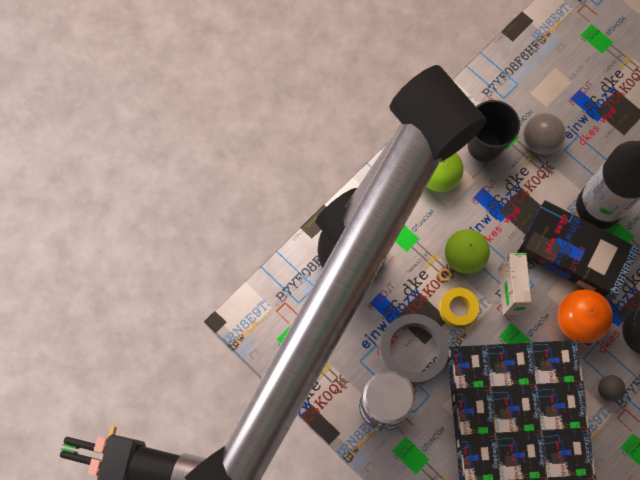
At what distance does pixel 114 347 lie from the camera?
2433mm

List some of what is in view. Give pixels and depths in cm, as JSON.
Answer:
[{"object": "cup", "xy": [494, 130], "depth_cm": 166.4}, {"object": "box", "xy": [578, 250], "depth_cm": 158.3}]

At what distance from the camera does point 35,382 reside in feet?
7.895

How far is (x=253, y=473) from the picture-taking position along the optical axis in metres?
1.320

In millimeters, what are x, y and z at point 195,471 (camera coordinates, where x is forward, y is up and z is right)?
(1323, -299, -161)

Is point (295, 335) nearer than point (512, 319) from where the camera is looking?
Yes

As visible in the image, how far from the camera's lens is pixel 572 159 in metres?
1.668

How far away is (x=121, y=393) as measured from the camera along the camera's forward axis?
7.883ft

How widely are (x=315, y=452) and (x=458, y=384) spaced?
3.064 feet

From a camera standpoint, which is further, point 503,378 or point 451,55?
point 451,55

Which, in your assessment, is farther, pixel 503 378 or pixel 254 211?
pixel 254 211

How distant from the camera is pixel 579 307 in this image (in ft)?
4.998

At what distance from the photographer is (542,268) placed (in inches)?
63.56

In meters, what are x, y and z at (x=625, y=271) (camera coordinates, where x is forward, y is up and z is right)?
(1.575, -0.048, 0.469)

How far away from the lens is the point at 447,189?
1.613 meters

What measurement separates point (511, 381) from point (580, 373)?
10.4 centimetres

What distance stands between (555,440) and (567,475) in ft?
0.169

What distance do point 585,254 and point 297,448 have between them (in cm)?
102.6
